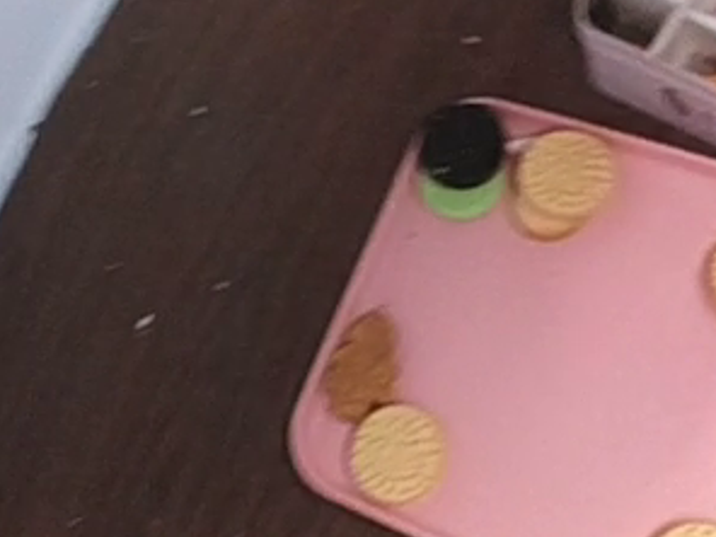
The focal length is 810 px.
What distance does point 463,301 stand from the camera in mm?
404

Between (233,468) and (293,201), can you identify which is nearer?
(233,468)

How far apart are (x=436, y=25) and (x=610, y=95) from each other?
116 mm

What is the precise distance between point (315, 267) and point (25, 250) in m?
0.23

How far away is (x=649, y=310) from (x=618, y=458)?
0.07m

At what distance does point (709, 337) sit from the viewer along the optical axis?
0.35 meters

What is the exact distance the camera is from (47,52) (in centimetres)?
58.1

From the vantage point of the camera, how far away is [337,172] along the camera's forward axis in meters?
0.46

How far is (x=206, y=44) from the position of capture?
0.53 metres

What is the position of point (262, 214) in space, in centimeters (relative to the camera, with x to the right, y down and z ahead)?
(-5.5, -3.1, 46.9)

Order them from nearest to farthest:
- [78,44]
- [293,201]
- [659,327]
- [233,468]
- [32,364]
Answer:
[659,327], [233,468], [293,201], [32,364], [78,44]

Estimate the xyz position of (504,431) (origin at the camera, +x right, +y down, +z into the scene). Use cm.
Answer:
(6.9, 7.7, 37.6)

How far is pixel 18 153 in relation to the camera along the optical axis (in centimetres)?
57.1

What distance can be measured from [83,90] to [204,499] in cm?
31.1

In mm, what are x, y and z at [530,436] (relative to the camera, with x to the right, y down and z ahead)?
(81, 79, 370)

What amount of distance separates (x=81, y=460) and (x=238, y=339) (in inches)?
5.01

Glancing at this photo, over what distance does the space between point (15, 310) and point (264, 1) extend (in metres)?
0.27

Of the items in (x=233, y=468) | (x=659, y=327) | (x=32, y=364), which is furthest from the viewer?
(x=32, y=364)

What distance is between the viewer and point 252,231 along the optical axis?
18.40 inches

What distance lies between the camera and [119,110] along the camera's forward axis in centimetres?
54.1

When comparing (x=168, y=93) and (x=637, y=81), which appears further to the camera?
(x=168, y=93)

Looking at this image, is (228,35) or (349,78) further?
(228,35)

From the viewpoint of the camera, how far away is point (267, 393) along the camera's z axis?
0.43m
